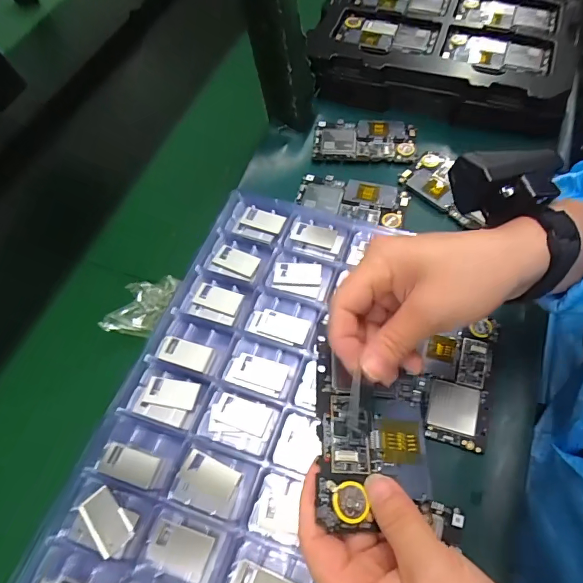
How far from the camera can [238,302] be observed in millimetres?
383

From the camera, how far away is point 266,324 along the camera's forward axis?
37.1cm

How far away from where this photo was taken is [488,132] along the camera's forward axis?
46.3 cm

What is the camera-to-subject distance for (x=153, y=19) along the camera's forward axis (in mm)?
714

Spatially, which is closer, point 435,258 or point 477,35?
point 435,258

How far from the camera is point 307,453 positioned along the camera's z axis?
1.028 feet

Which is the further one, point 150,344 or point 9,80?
point 9,80

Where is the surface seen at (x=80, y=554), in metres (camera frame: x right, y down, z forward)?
(-0.149, 0.188, 0.307)

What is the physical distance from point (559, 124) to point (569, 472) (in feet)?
1.310

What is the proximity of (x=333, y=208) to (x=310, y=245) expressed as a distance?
0.239 feet

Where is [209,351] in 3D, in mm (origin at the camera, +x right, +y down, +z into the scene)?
(-69, 52, 363)

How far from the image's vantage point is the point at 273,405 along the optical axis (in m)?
0.337

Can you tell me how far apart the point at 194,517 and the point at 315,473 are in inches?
5.31

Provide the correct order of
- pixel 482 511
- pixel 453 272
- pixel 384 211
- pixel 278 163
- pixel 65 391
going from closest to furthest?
1. pixel 453 272
2. pixel 482 511
3. pixel 384 211
4. pixel 278 163
5. pixel 65 391

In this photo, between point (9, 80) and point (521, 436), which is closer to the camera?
point (521, 436)

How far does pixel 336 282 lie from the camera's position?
385mm

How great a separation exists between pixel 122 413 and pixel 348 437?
0.657 ft

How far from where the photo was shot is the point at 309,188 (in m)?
0.474

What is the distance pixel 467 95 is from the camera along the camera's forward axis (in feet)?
1.540

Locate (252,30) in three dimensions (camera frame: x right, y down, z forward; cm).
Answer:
(-3.8, -26.6, 42.5)

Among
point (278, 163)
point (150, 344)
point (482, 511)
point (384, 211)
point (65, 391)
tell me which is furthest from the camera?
point (65, 391)

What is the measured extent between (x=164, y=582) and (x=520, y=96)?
570 millimetres

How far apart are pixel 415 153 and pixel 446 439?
331 millimetres
